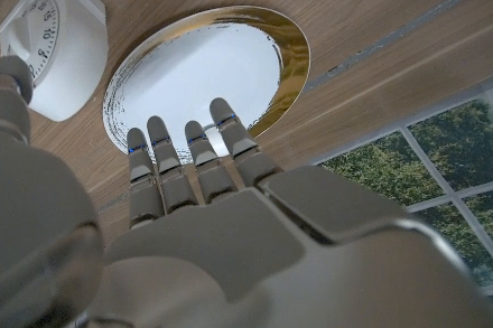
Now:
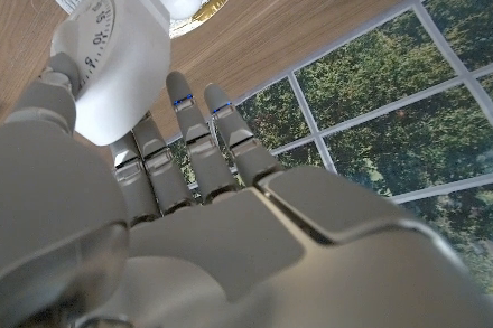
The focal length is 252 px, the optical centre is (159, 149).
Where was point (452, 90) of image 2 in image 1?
[443, 206]
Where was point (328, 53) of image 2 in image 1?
[332, 158]
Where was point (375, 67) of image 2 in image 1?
[375, 176]
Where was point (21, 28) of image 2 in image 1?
[73, 158]
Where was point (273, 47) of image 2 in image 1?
[286, 155]
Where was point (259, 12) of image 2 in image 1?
[278, 136]
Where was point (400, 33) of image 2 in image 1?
[392, 149]
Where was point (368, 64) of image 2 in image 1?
[367, 172]
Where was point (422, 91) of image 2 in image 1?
[418, 203]
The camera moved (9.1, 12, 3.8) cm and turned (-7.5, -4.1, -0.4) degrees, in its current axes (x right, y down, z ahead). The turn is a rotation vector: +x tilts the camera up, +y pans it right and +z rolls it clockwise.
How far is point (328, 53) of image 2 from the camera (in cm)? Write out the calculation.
Match in image 1: (332, 158)
Lens distortion: small, but non-square pixels can throw off triangulation
Depth ≈ 47.7 cm
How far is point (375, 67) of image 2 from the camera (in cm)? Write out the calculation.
Match in image 1: (375, 176)
Lens distortion: small, but non-square pixels can throw off triangulation
Depth ≈ 43.3 cm
